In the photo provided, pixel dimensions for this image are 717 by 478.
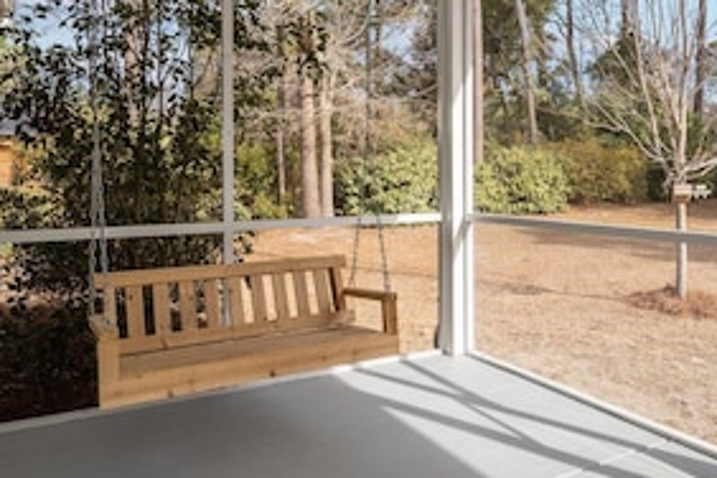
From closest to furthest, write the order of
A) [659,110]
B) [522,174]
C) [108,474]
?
[108,474] < [659,110] < [522,174]

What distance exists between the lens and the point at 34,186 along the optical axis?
371 cm

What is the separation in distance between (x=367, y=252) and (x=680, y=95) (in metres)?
2.20

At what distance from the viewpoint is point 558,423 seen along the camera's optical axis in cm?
335

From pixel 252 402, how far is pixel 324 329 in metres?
0.81

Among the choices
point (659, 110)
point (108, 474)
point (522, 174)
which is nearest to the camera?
point (108, 474)

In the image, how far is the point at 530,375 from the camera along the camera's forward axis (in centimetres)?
413

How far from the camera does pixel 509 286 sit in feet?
16.9

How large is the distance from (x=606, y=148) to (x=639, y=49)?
621mm

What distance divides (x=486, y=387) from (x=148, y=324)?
6.13 feet

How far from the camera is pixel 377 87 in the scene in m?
4.72

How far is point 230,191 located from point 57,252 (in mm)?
887

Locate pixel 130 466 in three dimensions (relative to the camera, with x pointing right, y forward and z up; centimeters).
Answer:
(-90, 314, -91)

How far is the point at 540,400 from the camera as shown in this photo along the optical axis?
3.70 metres

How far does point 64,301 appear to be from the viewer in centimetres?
385

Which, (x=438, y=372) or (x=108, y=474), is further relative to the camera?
(x=438, y=372)

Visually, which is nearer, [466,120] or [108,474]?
[108,474]

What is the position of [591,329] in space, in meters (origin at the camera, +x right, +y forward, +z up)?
(1.65, 4.91, -0.62)

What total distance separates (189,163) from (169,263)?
0.54 metres

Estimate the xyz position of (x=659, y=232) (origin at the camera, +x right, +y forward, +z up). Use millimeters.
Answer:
(1397, 3149, 33)

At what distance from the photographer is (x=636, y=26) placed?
3932mm

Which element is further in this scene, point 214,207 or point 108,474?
point 214,207

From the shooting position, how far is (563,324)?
508 cm
